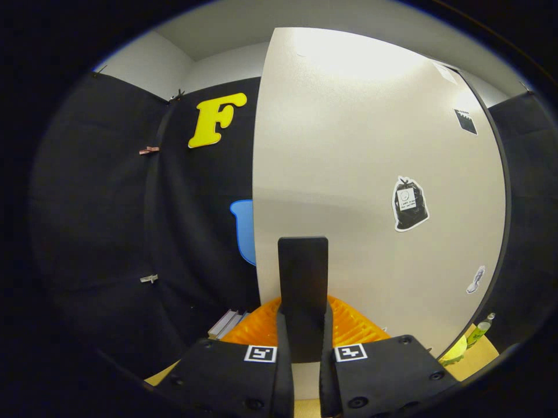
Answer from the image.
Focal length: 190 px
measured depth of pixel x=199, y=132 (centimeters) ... 78.9
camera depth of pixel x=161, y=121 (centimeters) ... 81.9
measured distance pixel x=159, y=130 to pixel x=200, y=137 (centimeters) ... 32.2
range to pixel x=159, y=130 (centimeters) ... 81.5
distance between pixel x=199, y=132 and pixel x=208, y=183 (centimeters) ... 30.3
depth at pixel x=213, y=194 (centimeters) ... 77.7
